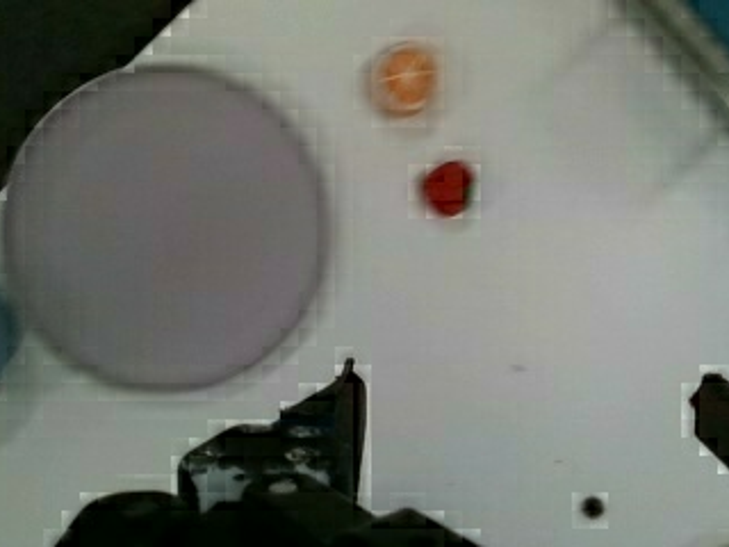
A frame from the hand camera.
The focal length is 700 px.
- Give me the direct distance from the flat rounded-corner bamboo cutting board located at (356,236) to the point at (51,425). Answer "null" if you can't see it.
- null
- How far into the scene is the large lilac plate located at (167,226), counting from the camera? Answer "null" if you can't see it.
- It's roughly 552 millimeters from the lens.
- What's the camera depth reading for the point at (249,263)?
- About 552 millimeters.
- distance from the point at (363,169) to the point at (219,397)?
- Roughly 212 millimeters in a straight line.
